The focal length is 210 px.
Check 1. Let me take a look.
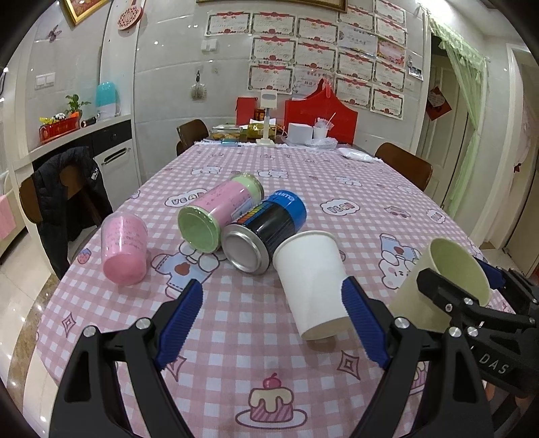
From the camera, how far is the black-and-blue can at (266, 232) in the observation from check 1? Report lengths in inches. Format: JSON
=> {"value_in": 8.4}
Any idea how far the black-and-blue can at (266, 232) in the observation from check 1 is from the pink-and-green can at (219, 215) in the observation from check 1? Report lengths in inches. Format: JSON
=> {"value_in": 2.5}
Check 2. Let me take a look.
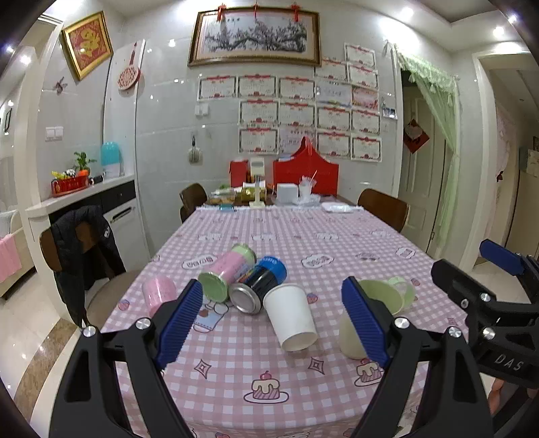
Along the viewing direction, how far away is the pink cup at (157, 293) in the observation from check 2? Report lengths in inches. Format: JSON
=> {"value_in": 11.7}
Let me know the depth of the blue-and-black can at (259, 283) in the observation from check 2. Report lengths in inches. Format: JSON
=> {"value_in": 13.3}
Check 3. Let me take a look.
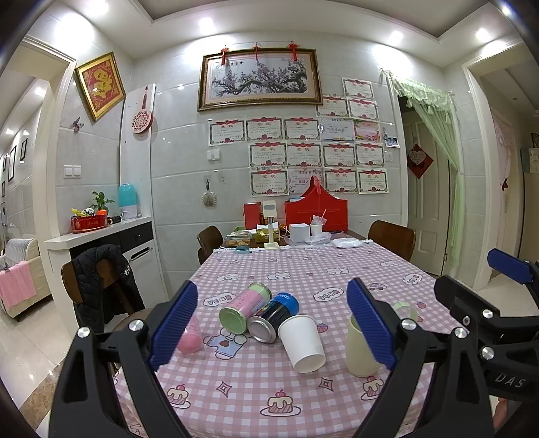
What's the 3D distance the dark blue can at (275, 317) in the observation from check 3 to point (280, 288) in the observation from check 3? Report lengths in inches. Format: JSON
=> {"value_in": 9.6}
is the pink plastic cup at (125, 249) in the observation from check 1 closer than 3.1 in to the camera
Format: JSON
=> {"value": false}
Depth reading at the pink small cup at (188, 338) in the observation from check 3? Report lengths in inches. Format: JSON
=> {"value_in": 12.5}
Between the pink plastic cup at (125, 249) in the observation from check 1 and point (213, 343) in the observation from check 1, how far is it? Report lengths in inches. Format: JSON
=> {"value_in": 5.3}
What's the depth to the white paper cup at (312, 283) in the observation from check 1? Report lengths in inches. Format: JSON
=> {"value_in": 6.6}
